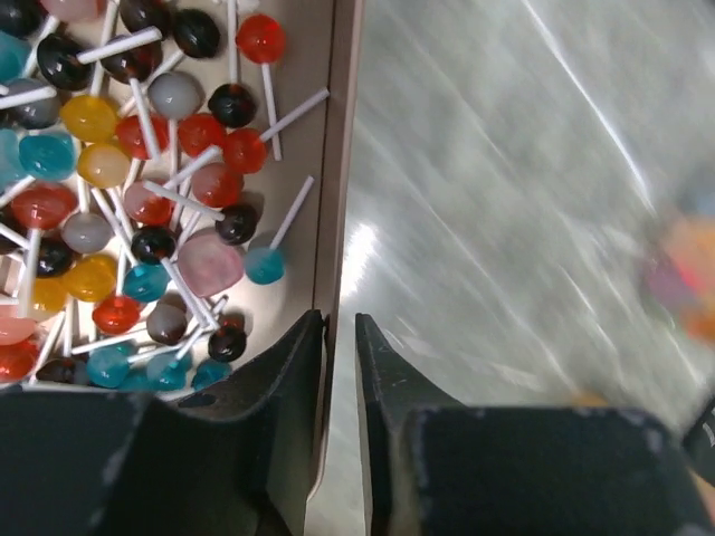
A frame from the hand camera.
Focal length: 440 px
> Give the depth of pixel 352,290 relative to the camera. Tell me briefly.
The camera is 18.1 centimeters from pixel 352,290.
> Work out how far pixel 291,510 is from pixel 84,101. Tell me briefly.
Somewhere around 13.0 centimeters.
> how far away is pixel 258,398 from the camera in this shot
Tell me briefly.
Around 7.7 centimeters.
